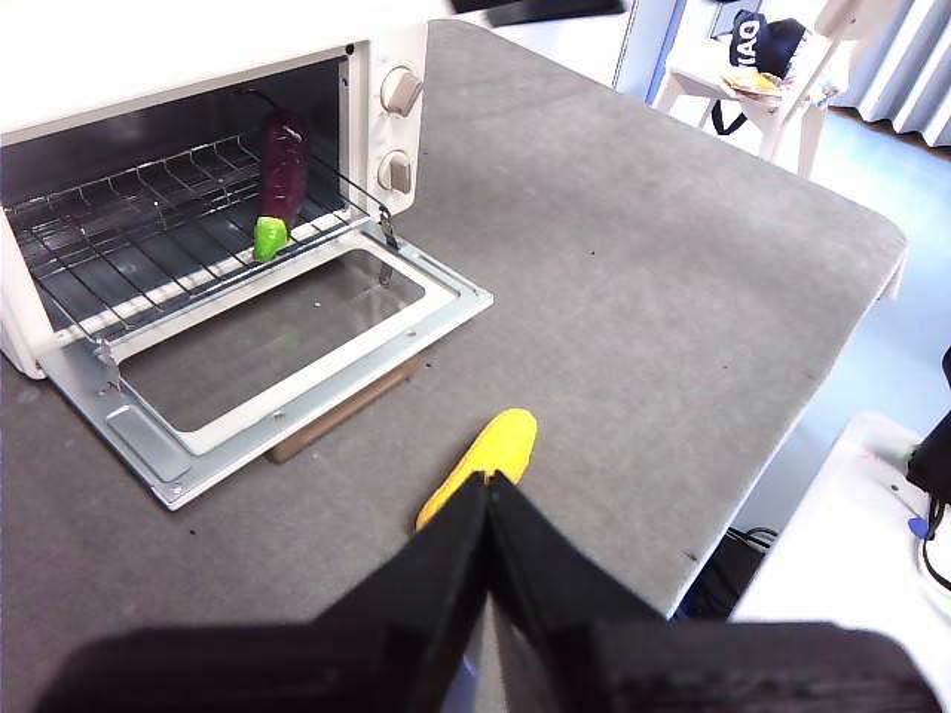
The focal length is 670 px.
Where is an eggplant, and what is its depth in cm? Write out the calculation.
Location: (280, 176)
Edges: (260, 184), (306, 189)
Apparent span = sqrt((306 - 260)^2 + (189 - 184)^2) = 46 px
Real span: about 3.6 cm
Distance from the camera = focal length * real span / apparent span = 670 * 3.6 / 46 = 52.4 cm
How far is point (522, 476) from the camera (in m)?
0.49
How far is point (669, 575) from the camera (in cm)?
45.3
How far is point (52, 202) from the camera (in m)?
0.56
